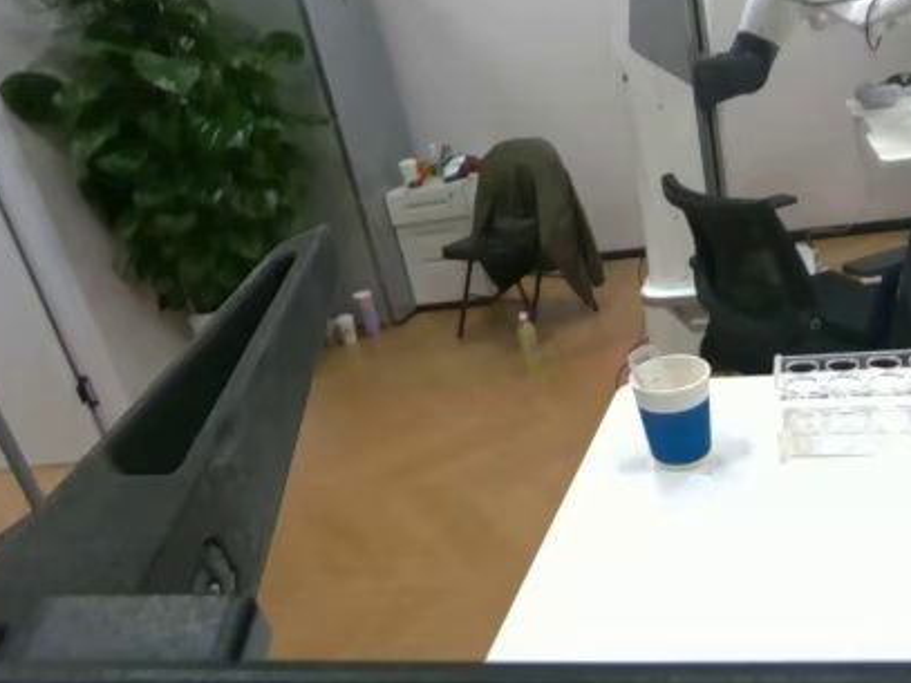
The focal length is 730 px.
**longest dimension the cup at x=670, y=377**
4.1 in or so.

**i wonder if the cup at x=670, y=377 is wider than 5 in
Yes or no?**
No.

